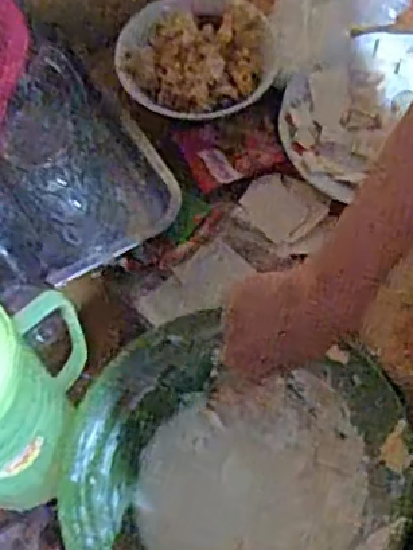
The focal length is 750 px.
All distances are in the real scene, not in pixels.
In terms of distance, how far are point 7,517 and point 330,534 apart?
257 millimetres

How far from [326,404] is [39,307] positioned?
0.234 meters

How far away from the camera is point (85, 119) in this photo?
732 mm

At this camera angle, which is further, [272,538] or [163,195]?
[163,195]

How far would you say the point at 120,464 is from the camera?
1.933 feet

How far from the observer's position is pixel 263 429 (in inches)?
23.54

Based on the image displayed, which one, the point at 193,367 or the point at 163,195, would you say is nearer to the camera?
the point at 193,367

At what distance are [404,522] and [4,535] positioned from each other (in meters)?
0.314

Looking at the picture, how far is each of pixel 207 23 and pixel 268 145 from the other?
0.459 ft

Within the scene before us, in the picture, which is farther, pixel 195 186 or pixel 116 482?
pixel 195 186

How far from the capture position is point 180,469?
0.593 metres

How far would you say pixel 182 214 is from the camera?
27.66 inches

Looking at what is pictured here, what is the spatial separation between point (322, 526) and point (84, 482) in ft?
0.608

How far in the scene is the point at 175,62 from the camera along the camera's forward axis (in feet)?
2.399

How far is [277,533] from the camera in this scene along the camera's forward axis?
0.573 metres

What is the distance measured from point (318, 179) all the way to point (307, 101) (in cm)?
8.4

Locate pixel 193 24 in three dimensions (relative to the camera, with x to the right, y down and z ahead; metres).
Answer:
(-0.011, -0.245, 0.757)

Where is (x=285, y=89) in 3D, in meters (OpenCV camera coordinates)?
(0.079, -0.178, 0.730)

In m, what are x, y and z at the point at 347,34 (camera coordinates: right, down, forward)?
(0.150, -0.251, 0.785)

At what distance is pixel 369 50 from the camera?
2.471ft

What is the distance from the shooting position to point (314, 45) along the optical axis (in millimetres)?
789
